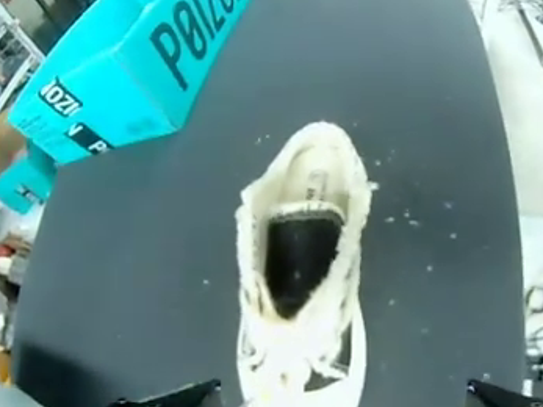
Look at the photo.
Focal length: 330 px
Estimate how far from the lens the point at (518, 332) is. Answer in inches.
Estimated at 7.8 in.

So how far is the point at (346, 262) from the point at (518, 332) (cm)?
Straight line: 16.8 cm.

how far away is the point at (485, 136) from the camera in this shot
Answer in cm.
Around 29.2 cm.

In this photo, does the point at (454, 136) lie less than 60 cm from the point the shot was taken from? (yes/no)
yes

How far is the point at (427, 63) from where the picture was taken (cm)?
I'd say 36.4 cm.

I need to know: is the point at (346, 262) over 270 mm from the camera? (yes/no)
no

